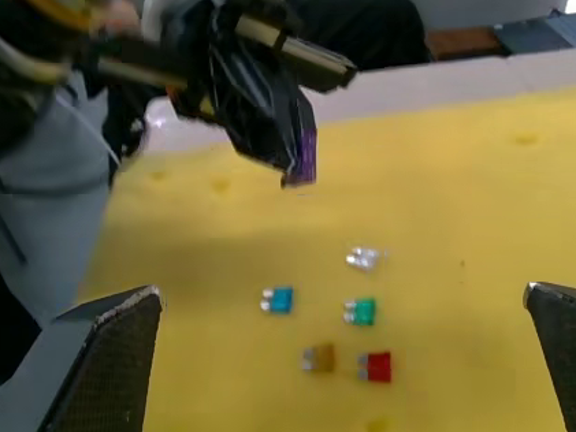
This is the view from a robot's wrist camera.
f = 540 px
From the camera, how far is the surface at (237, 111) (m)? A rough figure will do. 0.22 m
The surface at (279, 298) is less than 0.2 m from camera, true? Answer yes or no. no
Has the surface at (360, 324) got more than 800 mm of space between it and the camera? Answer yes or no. no
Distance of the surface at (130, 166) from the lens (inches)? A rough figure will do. 20 in
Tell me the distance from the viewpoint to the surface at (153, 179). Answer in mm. 482 mm
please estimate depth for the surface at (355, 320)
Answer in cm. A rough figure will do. 32 cm
